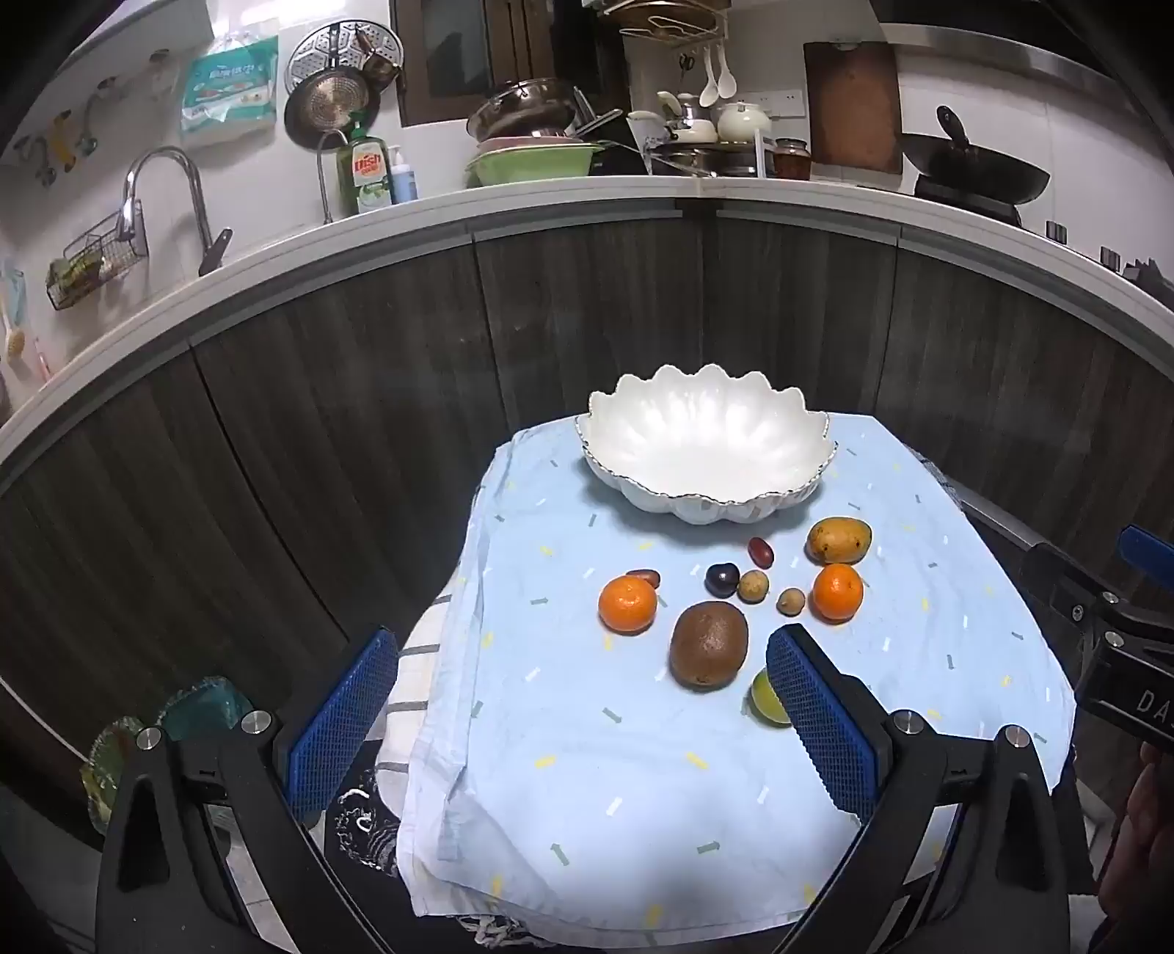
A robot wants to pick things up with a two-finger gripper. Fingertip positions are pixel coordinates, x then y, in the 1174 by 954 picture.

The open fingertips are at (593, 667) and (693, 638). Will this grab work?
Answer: No

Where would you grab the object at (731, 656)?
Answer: [[657, 642], [758, 662]]

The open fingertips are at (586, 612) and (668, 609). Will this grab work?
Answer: Yes

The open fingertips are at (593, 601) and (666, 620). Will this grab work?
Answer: Yes

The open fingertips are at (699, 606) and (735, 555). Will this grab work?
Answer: Yes

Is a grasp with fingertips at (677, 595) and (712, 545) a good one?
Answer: No

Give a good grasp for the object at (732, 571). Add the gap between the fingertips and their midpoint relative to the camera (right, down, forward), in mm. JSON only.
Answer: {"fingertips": [[725, 608], [742, 564]], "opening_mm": 54, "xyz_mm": [130, 73, 364]}

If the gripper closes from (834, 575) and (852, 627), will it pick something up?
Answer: Yes

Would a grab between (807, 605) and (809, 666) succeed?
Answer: No

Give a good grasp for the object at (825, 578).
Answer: [[801, 584], [868, 616]]

